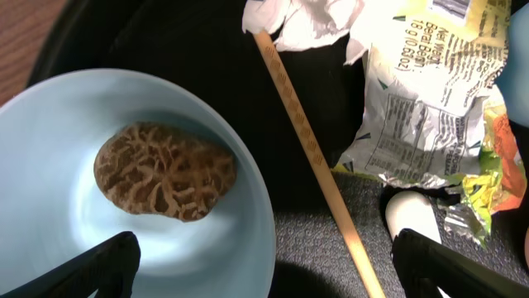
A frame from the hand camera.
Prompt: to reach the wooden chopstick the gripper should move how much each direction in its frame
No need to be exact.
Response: Right 0 cm, up 6 cm, forward 7 cm.

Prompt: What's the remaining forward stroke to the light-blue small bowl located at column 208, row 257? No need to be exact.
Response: Roughly 3 cm.

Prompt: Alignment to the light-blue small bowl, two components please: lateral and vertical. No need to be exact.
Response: Left 3 cm, down 4 cm.

